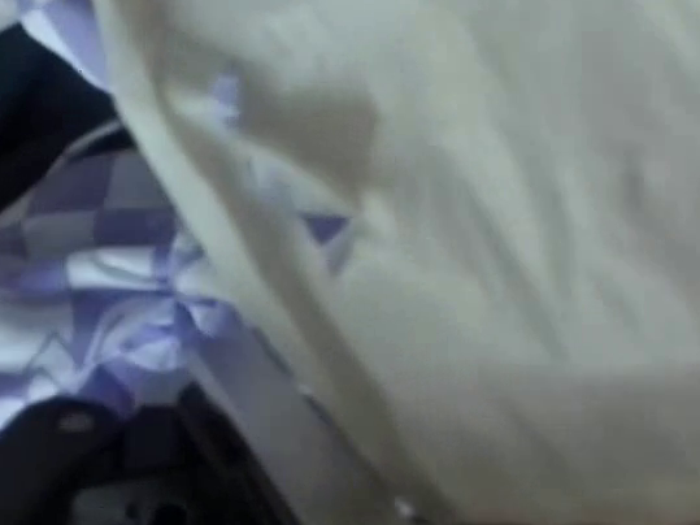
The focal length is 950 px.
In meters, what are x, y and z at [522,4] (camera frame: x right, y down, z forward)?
(0.028, -0.042, 0.160)

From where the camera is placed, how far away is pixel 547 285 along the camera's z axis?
14.9cm

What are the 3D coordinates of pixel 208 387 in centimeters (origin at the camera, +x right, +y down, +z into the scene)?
(-1.8, 1.6, 12.1)

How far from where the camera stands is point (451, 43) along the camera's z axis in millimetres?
157

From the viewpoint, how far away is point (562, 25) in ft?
0.53

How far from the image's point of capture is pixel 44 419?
108mm

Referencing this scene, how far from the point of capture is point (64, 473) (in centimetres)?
9.9

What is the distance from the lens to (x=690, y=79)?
0.542 feet

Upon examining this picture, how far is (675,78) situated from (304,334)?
0.263ft

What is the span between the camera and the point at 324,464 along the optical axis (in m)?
0.10

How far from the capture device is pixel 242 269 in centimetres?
13.0

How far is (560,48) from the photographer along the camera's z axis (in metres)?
0.16

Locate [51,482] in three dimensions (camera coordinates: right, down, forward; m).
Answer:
(-0.031, 0.023, 0.097)
